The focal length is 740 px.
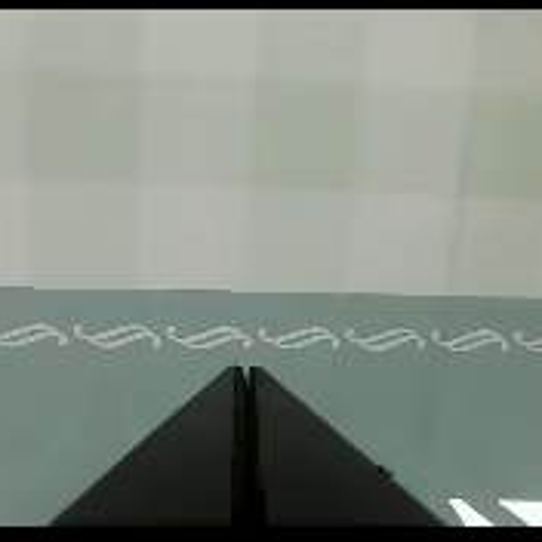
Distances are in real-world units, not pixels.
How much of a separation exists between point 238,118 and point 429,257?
0.301 ft

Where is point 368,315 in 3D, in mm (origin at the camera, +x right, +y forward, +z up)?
(38, 294, -18)

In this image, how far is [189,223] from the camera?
27.5 centimetres

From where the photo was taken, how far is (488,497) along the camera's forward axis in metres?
0.323

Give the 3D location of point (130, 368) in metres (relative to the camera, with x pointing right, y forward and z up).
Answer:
(-0.054, 0.287, -0.038)

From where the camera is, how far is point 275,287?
286 millimetres

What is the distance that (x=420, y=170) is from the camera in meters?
0.281

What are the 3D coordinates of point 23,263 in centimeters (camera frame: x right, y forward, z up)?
(-9.1, 27.1, 0.3)

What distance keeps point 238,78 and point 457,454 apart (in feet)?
0.592

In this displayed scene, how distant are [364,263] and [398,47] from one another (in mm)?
80

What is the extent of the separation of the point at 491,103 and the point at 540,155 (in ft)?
0.095

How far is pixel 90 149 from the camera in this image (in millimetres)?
263

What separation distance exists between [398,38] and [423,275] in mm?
90

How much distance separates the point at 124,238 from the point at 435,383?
5.47 inches

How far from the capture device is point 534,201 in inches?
11.41

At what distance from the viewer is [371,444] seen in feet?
1.014

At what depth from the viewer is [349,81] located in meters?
0.269

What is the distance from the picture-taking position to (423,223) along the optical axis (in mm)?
286
